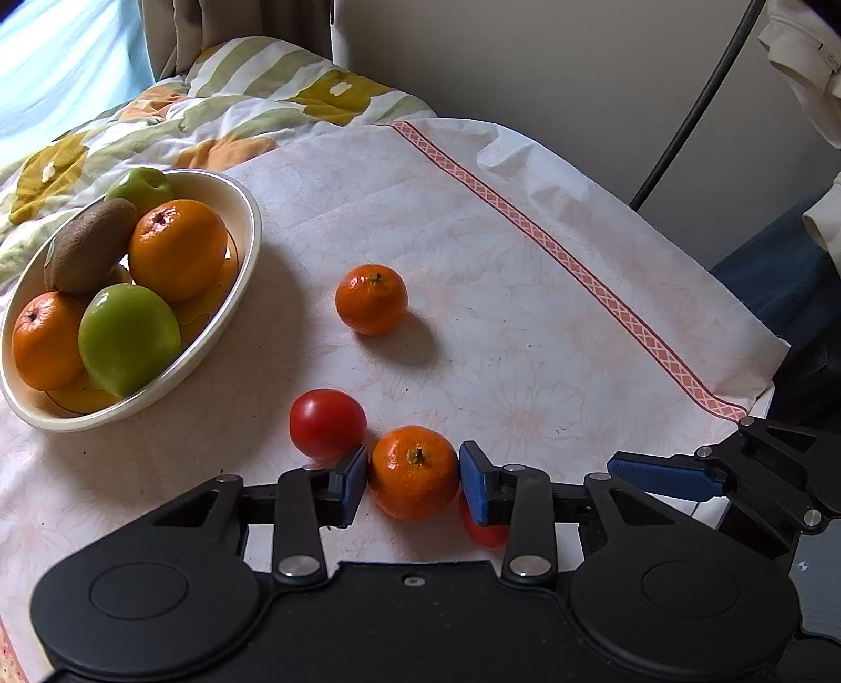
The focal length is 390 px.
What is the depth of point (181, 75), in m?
0.76
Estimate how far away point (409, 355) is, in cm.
20.3
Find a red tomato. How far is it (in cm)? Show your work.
Position in the image: (328, 423)
Opposite edges: (289, 424), (366, 424)
Apparent span = 366 - 289 = 77 px
True span ≈ 3.3 cm
Depth = focal length · true span / apparent span = 390 · 3.3 / 77 = 16.7 cm
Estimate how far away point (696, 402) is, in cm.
20.6
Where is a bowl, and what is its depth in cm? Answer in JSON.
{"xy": [217, 190], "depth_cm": 21.7}
